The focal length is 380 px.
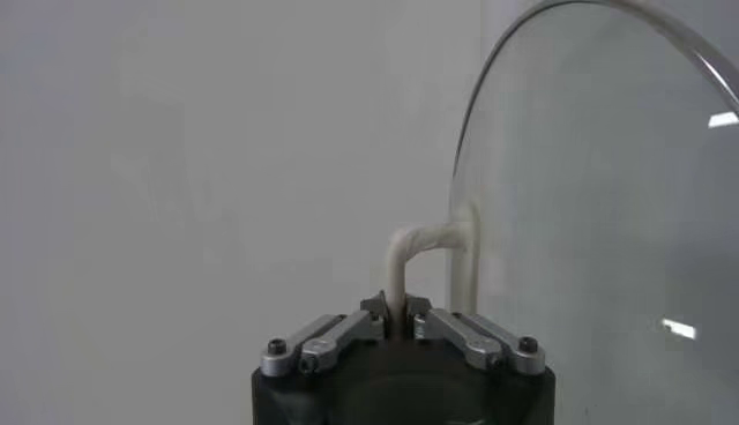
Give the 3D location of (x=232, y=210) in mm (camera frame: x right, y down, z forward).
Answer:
(-198, -5, 542)

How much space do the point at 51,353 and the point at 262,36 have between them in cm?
54.8

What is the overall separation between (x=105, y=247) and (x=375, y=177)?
40.0 centimetres

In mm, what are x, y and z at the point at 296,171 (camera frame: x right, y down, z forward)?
(-107, -60, 540)

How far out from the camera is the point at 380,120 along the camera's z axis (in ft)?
1.748

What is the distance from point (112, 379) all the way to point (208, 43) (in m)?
0.505

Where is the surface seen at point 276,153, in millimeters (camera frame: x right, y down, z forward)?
(-134, -86, 536)

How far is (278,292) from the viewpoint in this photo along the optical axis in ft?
1.831

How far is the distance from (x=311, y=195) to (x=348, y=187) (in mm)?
54

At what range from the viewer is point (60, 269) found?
0.538 metres

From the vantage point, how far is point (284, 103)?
52.7cm

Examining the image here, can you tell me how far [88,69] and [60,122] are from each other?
0.083m

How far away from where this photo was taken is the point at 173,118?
1.723 feet

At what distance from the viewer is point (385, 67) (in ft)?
1.713

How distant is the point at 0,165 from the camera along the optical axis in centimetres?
52.1

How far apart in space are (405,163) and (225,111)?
0.859ft

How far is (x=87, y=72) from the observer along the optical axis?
0.516 m

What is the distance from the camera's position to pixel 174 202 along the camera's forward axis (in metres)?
0.537
